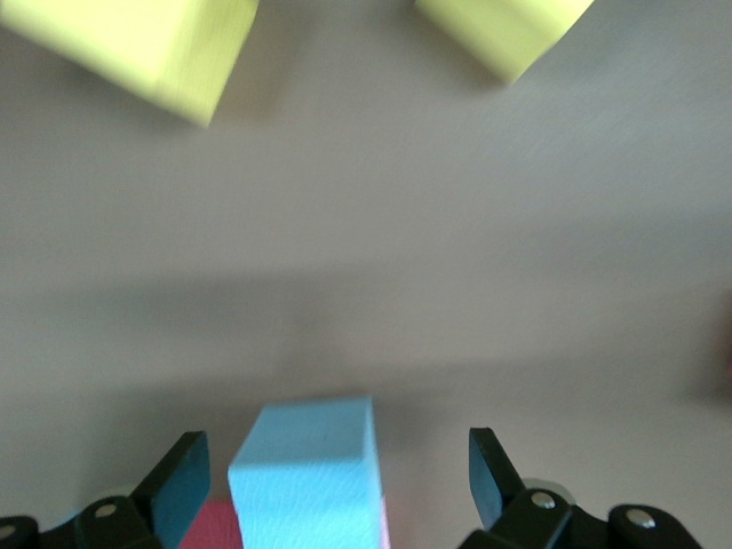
Direction to move the gripper sideways, away from the light blue block near (303, 471): right.
For the yellow block near (168, 50) versus the light blue block near (303, 471) in the camera frame, the vertical direction is up.
To reach the horizontal middle of the picture, the yellow block near (168, 50) must slide right.
